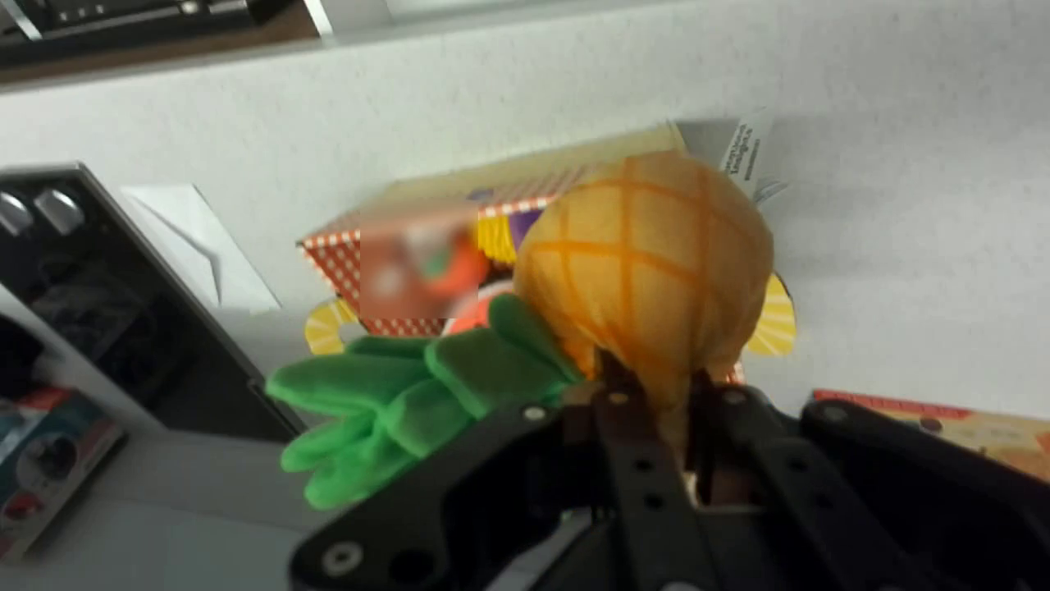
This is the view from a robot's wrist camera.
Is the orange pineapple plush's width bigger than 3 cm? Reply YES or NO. YES
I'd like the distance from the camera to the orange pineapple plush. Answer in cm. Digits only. 14.8
